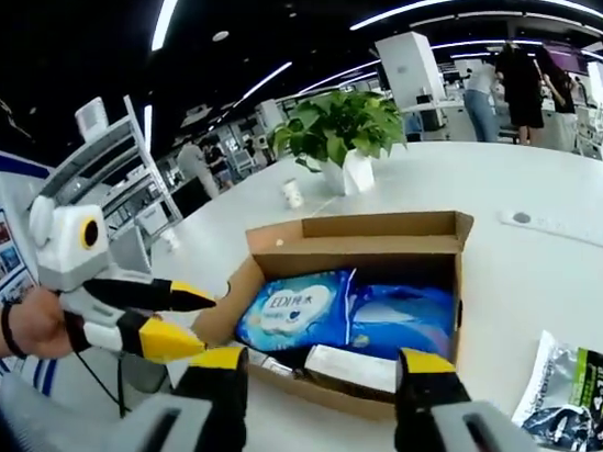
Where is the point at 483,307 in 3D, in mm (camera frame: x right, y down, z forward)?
(219, 96, 202)

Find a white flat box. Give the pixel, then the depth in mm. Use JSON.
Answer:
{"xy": [350, 366], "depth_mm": 160}

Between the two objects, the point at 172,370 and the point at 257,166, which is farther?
the point at 257,166

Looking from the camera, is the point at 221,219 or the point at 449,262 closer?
the point at 449,262

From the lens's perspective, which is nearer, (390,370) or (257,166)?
(390,370)

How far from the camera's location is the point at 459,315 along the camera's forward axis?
0.142 metres

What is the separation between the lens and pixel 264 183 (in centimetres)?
126.0

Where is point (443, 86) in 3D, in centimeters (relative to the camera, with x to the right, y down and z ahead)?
(330.0, -350.6, 407.1)

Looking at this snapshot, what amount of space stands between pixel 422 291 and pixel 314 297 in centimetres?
12.5

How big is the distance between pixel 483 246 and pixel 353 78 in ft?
21.134

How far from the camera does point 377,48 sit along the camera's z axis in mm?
4092

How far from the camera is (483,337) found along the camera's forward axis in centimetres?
17.3

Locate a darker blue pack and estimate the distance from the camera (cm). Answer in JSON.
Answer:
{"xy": [404, 317], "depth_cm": 18.6}

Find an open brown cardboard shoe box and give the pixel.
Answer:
(394, 235)

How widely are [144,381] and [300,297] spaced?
0.970 metres

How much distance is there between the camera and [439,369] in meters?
0.066

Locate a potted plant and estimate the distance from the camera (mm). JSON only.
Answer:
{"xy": [338, 136], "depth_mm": 532}

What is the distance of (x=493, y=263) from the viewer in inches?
9.67

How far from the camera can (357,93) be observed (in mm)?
519

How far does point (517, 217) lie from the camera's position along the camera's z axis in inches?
11.39

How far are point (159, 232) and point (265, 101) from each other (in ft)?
17.496

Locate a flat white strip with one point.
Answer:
(569, 229)

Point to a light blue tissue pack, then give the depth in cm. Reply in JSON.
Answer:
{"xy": [294, 307], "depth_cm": 26.9}
